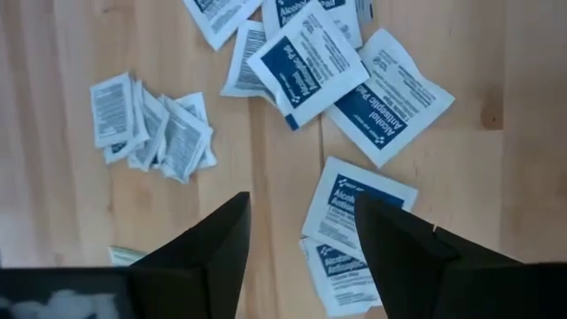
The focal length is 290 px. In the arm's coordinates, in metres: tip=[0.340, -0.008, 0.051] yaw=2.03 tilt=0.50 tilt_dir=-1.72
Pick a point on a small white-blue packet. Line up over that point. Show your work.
Small white-blue packet: pixel (347, 181)
Going straight down, the gripper lands at: (342, 184)
Gap right in the image ≈ 0.004 m
Gap up in the image ≈ 0.003 m
Image right, in the arm's axes = (cos(yaw), sin(yaw)) = (cos(2.03), sin(2.03)) = (-0.443, 0.896)
Image up, in the arm's axes = (-sin(yaw), cos(yaw)) = (-0.896, -0.443)
Move = gap right * image right + gap up * image up = 0.004 * (-0.443, 0.896) + 0.003 * (-0.896, -0.443) = (-0.004, 0.002) m
New position = tip + move = (0.340, -0.008) + (-0.004, 0.002) = (0.336, -0.006) m
Distance to move = sqrt((-0.004)^2 + 0.002^2) = 0.004 m
Already lined up (within 0.02 m)? 0.004 < 0.02, so yes
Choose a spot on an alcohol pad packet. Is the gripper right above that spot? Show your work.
Alcohol pad packet: pixel (394, 105)
Going straight down, the gripper lands at: (342, 184)
Gap right in the image ≈ 0.026 m
Gap up in the image ≈ 0.043 m
Image right, in the arm's axes = (cos(yaw), sin(yaw)) = (cos(2.03), sin(2.03)) = (-0.443, 0.896)
Image up, in the arm's axes = (-sin(yaw), cos(yaw)) = (-0.896, -0.443)
Move = gap right * image right + gap up * image up = 0.026 * (-0.443, 0.896) + 0.043 * (-0.896, -0.443) = (-0.050, 0.004) m
New position = tip + move = (0.340, -0.008) + (-0.050, 0.004) = (0.290, -0.004) m
Distance to move = sqrt((-0.050)^2 + 0.004^2) = 0.050 m
Lined up (within 0.02 m)? 0.050 >= 0.02, so no
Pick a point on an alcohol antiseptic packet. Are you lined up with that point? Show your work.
Alcohol antiseptic packet: pixel (341, 276)
Going straight down, the gripper lands at: (342, 184)
Gap right in the image ≈ 0.000 m
Gap up in the image ≈ -0.054 m
Image right, in the arm's axes = (cos(yaw), sin(yaw)) = (cos(2.03), sin(2.03)) = (-0.443, 0.896)
Image up, in the arm's axes = (-sin(yaw), cos(yaw)) = (-0.896, -0.443)
Move = gap right * image right + gap up * image up = 0.000 * (-0.443, 0.896) + (-0.054) * (-0.896, -0.443) = (0.048, 0.024) m
New position = tip + move = (0.340, -0.008) + (0.048, 0.024) = (0.388, 0.016) m
Distance to move = sqrt(0.048^2 + 0.024^2) = 0.054 m
Lined up (within 0.02 m)? 0.054 >= 0.02, so no
